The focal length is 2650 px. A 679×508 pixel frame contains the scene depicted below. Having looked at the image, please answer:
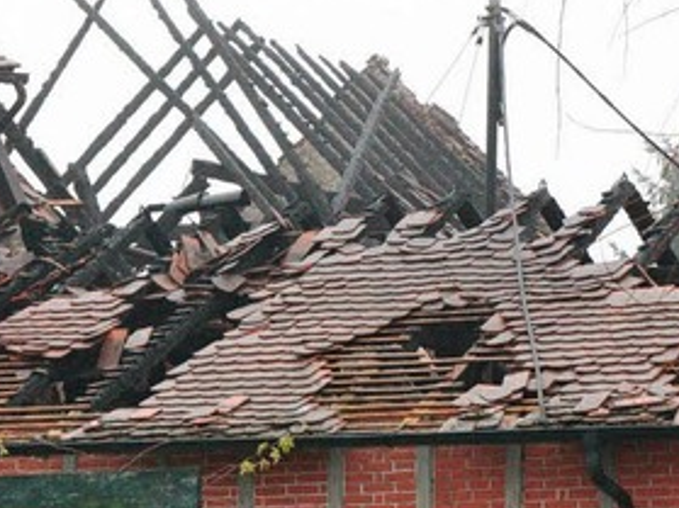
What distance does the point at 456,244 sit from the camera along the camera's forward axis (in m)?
25.6

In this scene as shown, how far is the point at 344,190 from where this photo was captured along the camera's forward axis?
30680 mm

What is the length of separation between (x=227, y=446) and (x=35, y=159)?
9.97m

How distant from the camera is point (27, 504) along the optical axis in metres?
10.4

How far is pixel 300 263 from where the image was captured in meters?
26.2

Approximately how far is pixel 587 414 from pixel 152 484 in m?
11.7

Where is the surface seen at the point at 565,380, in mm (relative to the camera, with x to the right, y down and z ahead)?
(1914, 1071, 22472)

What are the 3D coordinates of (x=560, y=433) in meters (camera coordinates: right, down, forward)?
(1.79, 1.45, 21.43)

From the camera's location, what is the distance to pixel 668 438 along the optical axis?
854 inches

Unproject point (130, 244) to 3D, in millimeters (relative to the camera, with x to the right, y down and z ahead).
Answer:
(-2239, -105, 28265)

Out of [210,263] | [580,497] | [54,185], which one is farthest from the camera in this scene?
[54,185]

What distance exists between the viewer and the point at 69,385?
25199 millimetres

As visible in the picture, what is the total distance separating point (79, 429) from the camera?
911 inches

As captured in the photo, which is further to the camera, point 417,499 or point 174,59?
point 174,59

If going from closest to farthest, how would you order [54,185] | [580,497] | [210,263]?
[580,497] < [210,263] < [54,185]

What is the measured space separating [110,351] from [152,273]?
67.9 inches

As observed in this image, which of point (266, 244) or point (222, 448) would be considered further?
point (266, 244)

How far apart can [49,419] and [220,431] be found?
5.99 feet

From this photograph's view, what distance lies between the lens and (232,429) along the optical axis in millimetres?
22572

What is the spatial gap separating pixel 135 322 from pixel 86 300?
540 millimetres

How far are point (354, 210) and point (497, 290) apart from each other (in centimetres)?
708

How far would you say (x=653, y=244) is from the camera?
2491cm

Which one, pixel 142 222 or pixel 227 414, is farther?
pixel 142 222
